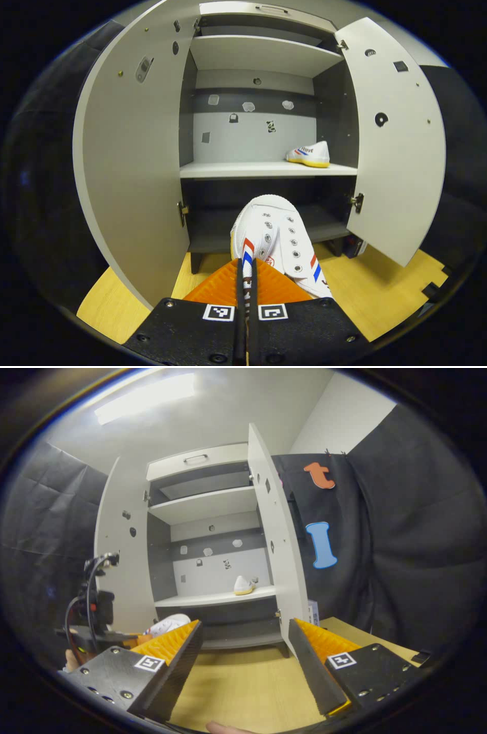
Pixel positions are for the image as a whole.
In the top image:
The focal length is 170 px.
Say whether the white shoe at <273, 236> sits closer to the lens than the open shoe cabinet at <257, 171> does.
yes

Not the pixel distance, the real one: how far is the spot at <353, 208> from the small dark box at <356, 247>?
~0.171 m

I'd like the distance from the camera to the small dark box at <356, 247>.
~0.431 m

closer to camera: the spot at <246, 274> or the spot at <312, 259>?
the spot at <246, 274>

